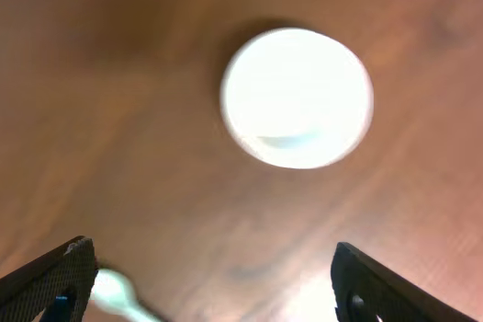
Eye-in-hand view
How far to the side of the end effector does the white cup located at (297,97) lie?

Something like 3.4 in right.

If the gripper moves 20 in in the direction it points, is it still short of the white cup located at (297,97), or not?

no

